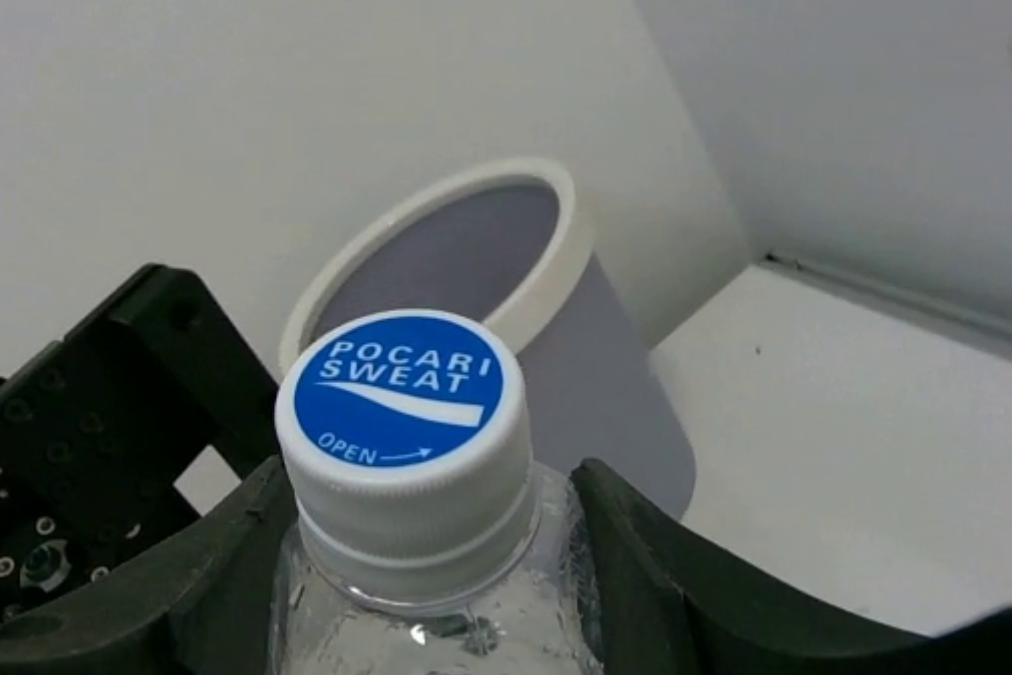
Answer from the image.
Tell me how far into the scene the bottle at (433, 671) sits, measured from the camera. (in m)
approx. 0.112 m
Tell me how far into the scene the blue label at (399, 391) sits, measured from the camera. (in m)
approx. 0.103 m
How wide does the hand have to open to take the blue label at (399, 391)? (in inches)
approx. 1.1 in
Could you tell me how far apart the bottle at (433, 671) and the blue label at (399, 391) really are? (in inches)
approx. 1.6 in
